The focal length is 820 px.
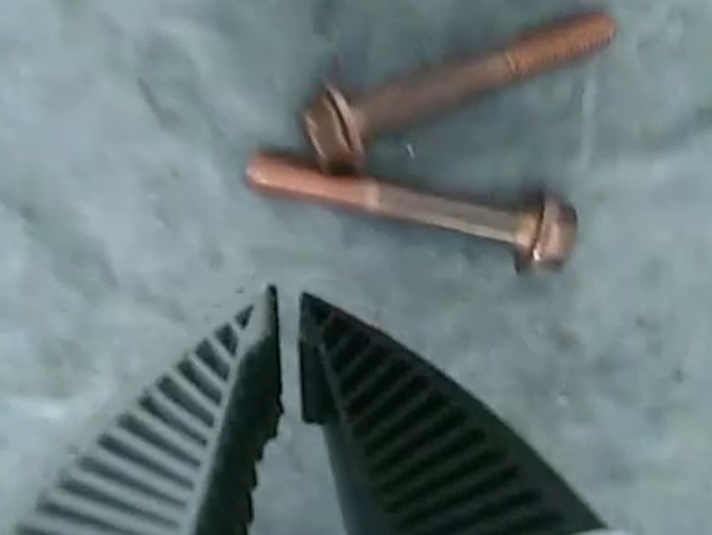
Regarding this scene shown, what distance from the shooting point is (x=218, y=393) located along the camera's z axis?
10.6 cm

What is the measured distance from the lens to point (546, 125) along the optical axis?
0.203m

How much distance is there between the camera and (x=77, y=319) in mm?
199

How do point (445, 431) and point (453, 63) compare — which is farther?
point (453, 63)

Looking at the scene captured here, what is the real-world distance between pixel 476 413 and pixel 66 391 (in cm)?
13.3

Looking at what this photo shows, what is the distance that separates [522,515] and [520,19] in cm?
14.3

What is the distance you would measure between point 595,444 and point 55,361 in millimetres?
138

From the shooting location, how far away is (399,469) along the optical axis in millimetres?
98

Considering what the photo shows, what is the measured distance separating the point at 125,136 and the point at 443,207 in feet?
0.253

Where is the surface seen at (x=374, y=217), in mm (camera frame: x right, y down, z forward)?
(4, -12, 201)

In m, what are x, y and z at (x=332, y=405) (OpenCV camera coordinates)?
(-0.003, 0.019, 0.113)

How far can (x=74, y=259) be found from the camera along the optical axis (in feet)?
0.644

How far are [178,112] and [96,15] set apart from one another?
0.029 meters

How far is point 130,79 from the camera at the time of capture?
0.194 meters

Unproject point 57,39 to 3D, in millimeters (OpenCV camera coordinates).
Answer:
(-70, -53, 192)

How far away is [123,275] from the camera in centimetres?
19.7

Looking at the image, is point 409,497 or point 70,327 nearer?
point 409,497

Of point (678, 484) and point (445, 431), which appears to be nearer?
point (445, 431)

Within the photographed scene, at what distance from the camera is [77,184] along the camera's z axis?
0.195m

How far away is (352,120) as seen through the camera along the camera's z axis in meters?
0.191

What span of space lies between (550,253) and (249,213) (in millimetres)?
72
